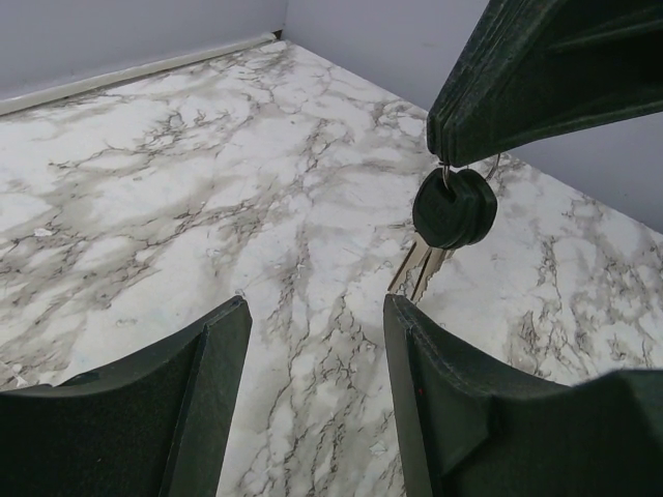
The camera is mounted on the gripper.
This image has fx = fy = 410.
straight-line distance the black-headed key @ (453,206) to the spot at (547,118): 3.6 centimeters
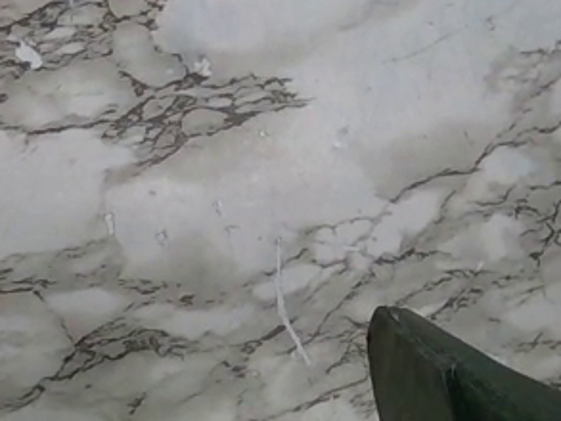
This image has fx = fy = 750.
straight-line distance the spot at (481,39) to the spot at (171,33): 11.7 centimeters
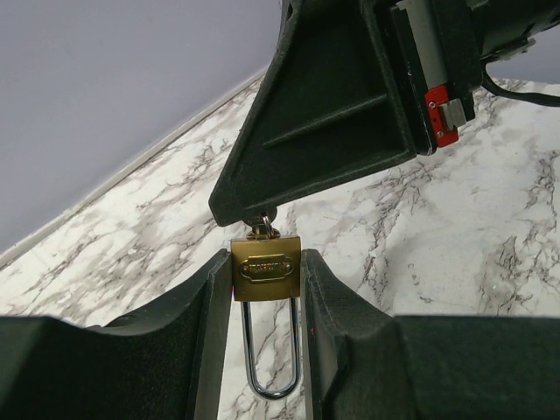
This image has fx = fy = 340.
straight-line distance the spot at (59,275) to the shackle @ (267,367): 29.4 centimeters
